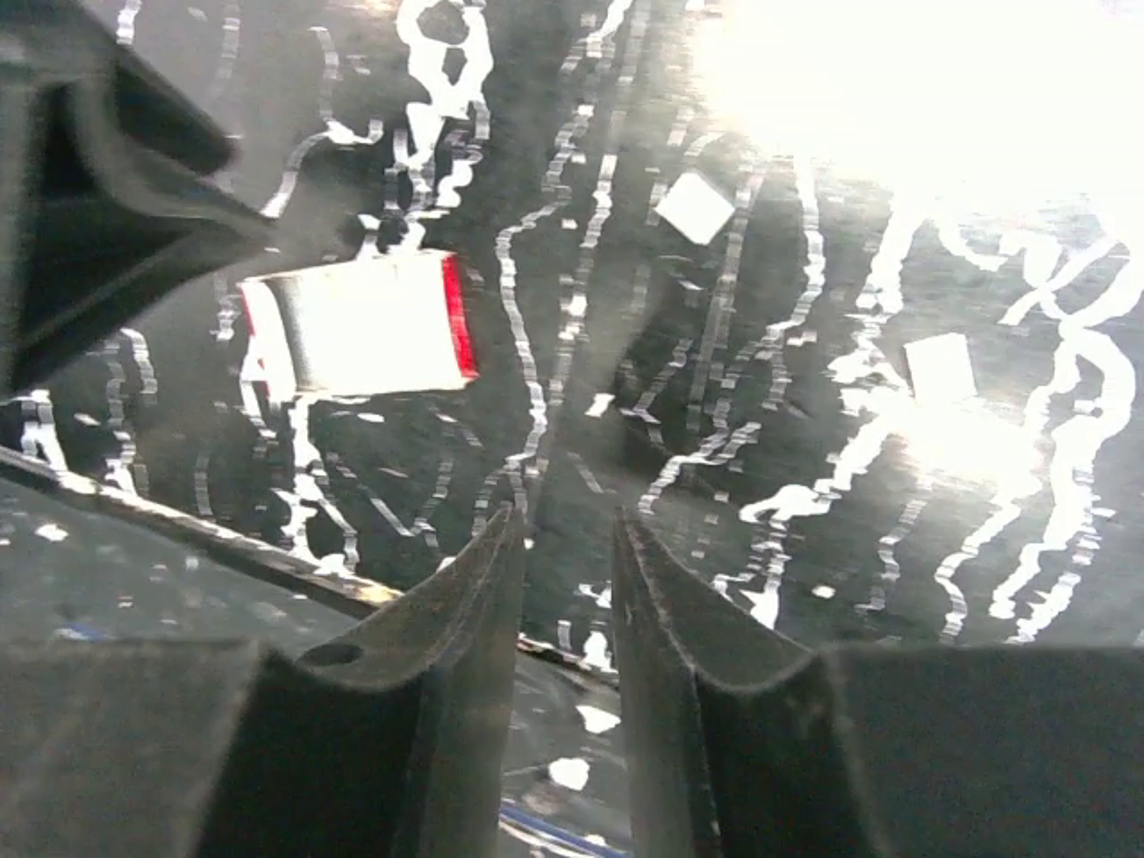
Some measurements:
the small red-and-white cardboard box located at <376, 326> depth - 21.3 centimeters
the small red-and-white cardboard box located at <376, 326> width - 4.0 centimeters
